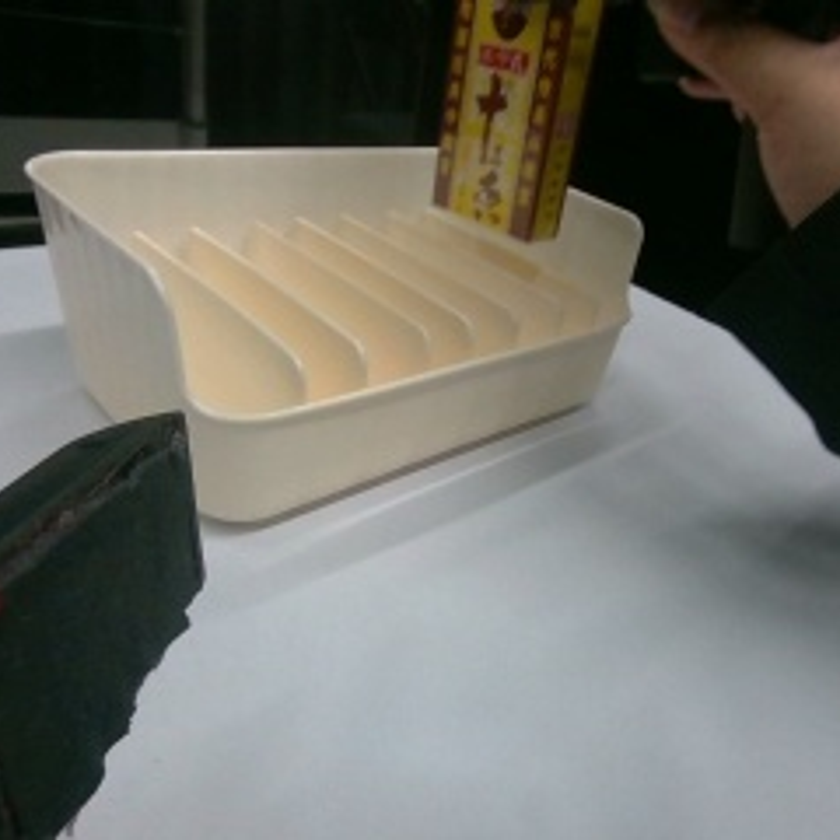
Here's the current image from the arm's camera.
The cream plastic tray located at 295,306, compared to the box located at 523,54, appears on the left side in the image.
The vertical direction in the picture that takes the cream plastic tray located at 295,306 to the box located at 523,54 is up.
